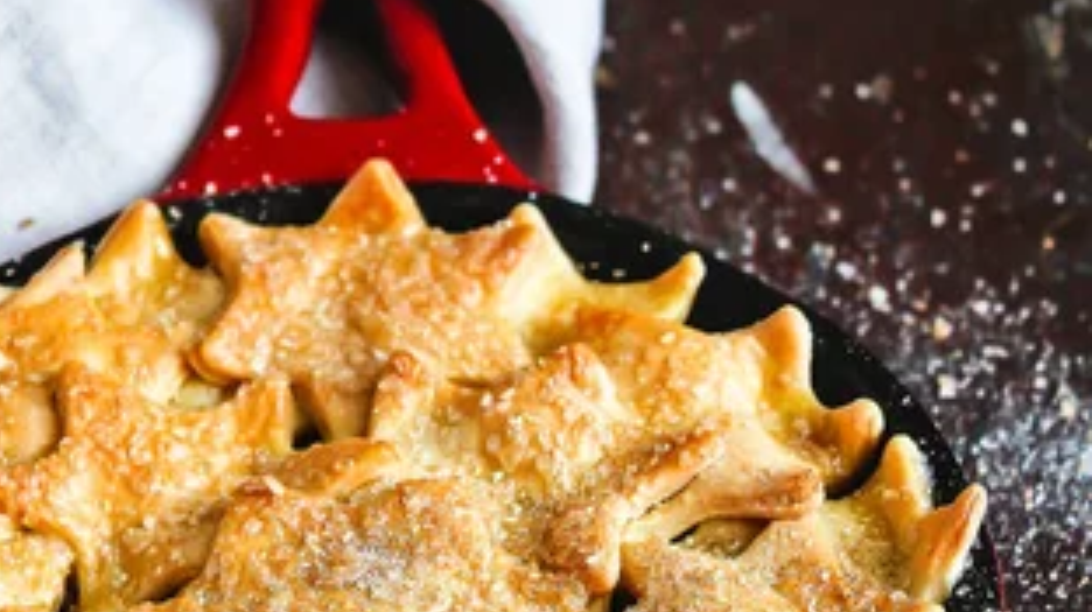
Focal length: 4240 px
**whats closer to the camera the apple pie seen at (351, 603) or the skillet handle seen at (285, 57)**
The apple pie.

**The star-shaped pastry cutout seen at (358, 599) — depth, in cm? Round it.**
84 cm.

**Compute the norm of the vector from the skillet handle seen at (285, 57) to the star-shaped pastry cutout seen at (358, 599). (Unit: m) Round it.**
0.20 m.

